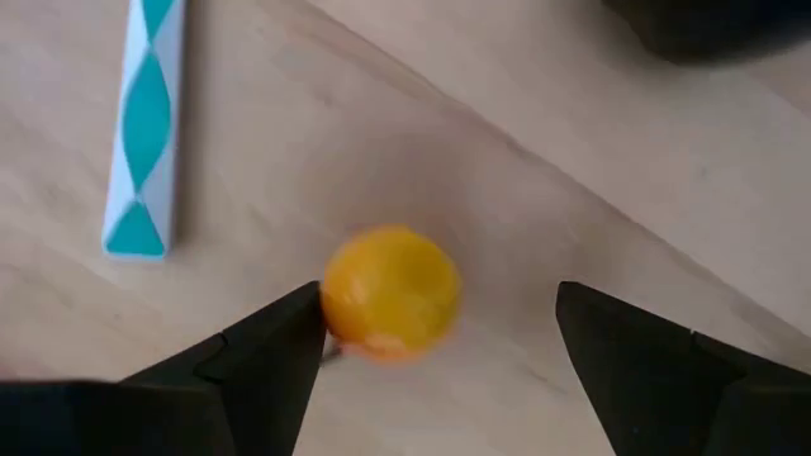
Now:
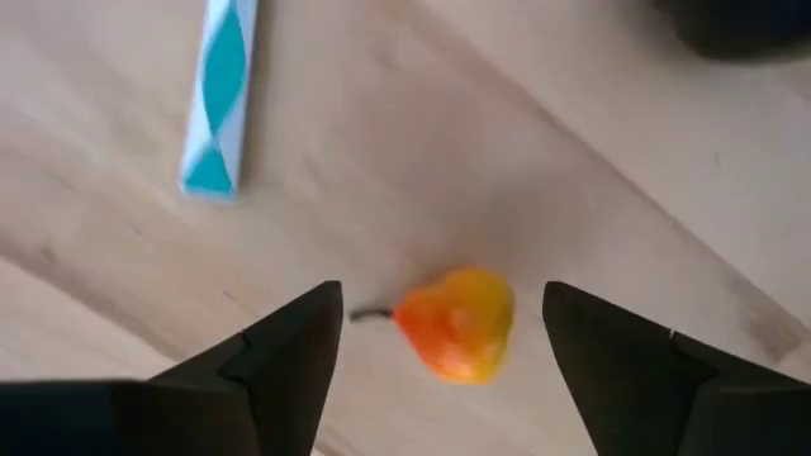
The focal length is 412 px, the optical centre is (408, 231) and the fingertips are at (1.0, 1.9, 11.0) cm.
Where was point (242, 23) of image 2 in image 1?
[163, 63]
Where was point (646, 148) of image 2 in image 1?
[624, 168]
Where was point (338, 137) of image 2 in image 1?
[285, 186]
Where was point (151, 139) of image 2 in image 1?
[76, 203]
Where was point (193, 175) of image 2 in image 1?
[116, 235]
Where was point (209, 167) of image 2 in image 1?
[135, 226]
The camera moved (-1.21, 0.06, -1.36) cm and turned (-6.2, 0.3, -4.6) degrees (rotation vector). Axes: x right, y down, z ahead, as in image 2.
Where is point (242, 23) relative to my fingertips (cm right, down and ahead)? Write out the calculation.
Same point in image 1: (163, 63)
Lens distortion: small
Corrected for the turn = (163, 63) rotated by (6.2, -0.3, 4.6) degrees = (163, -13)
Parallax in x = 163 - 242 = -79 px
Pixels from centre = 163 - 408 = -245 px
Depth = (focal length * move right - pixels from centre * move ahead) / parallax = (412 * (-1.21) - (-245) * (-1.36)) / (-79) = (-498.52 - 333.2) / (-79) = -831.72 / (-79) = 10.5 cm
Right of the camera = (x - centre x) * depth / focal length = (242 - 408) * 10.5 / 412 = -4.2 cm
Down from the camera = (y - centre y) * depth / focal length = (23 - 231) * 10.5 / 412 = -5.3 cm
Offset = (right, down, depth) - fingertips = (-4.2, -5.3, 10.5) - (1.0, 1.9, 11.0) = (-5.2, -7.2, -0.5) cm
If I closed now, would that point be between the fingertips? no
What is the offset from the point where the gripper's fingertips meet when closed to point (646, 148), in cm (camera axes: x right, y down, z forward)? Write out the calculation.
Same point in image 1: (624, 168)
Lens distortion: small, but the parallax is too slight for a reliable depth
Depth by eye: about 11.8 cm
Right of the camera = (x - centre x) * depth / focal length = (646 - 408) * 11.8 / 412 = 6.8 cm
Down from the camera = (y - centre y) * depth / focal length = (148 - 231) * 11.8 / 412 = -2.4 cm
Offset = (right, down, depth) - fingertips = (6.8, -2.4, 11.8) - (1.0, 1.9, 11.0) = (5.8, -4.3, 0.8) cm
If I closed now, would that point be between the fingertips? no
